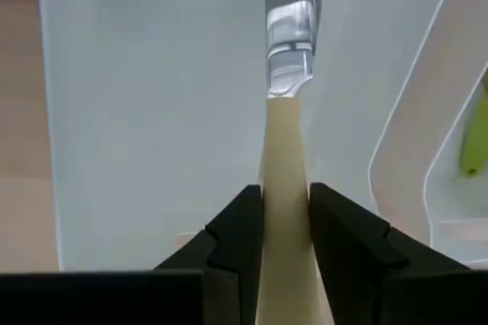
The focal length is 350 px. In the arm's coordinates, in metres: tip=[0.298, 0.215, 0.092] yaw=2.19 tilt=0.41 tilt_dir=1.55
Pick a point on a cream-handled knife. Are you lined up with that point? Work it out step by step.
Cream-handled knife: at (286, 143)
Where the gripper would land: (210, 77)
Offset right in the image ≈ 0.001 m
Offset up in the image ≈ 0.019 m (measured in the arm's xy plane; from this camera angle, the point appears below the landing spot)
Image right, in the arm's axes = (cos(yaw), sin(yaw)) = (cos(2.19), sin(2.19)) = (-0.580, 0.814)
Image up, in the arm's axes = (-sin(yaw), cos(yaw)) = (-0.814, -0.580)
Move = offset right × image right + offset up × image up = 0.001 × (-0.580, 0.814) + 0.019 × (-0.814, -0.580) = (-0.016, -0.010) m
Target = tip + move = (0.298, 0.215) + (-0.016, -0.010) = (0.282, 0.205) m
Distance to move = √((-0.016)² + (-0.010)²) = 0.019 m
Lined up (within 0.02 m)? 0.019 < 0.02, so yes
